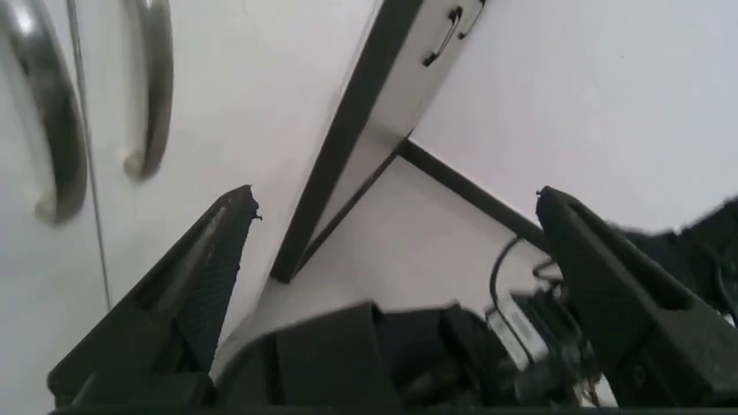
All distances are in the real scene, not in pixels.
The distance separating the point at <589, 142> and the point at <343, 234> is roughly 29.4 inches.
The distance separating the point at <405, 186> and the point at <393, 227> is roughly 7.0 inches.
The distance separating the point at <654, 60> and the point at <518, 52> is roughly 13.1 inches.
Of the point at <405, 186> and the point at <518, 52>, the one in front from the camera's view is the point at <518, 52>.
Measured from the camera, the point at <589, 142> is 41.4 inches away.
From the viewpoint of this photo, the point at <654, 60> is 36.7 inches away.
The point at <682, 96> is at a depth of 37.1 inches.
